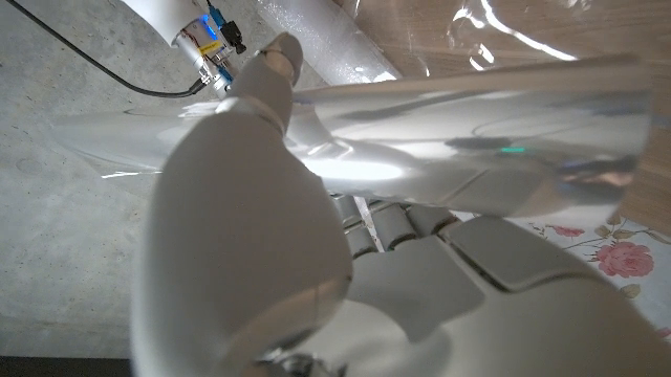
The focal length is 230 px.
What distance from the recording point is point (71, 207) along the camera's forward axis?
729 mm

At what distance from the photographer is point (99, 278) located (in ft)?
2.834

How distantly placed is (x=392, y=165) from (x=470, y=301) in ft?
0.169

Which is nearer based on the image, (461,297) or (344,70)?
(461,297)

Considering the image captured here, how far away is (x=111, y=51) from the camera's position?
1.990 ft

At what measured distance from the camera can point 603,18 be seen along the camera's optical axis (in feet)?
0.703

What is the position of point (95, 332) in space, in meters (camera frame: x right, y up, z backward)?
(-0.958, -0.519, -0.955)

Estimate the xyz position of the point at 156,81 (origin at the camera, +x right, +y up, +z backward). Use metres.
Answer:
(-0.500, 0.300, -0.672)

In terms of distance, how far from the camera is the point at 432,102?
0.265ft

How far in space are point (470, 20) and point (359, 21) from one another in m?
0.290

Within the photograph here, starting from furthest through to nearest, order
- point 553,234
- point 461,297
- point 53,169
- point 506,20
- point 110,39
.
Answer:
point 53,169
point 110,39
point 553,234
point 506,20
point 461,297

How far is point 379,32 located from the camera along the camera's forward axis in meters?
0.514

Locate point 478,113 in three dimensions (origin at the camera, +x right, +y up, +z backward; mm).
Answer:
(48, 24, -76)

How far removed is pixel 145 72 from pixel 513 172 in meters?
0.870

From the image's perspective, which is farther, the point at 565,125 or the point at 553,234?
the point at 553,234

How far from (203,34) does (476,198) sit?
41.9cm

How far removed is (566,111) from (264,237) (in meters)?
0.090

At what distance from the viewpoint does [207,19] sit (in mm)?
348

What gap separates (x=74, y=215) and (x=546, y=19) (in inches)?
46.31

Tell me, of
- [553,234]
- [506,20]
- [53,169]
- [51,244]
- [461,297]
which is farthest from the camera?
[51,244]

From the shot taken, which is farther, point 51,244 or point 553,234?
point 51,244

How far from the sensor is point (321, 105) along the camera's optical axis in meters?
0.097

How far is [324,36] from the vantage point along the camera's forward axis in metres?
0.526
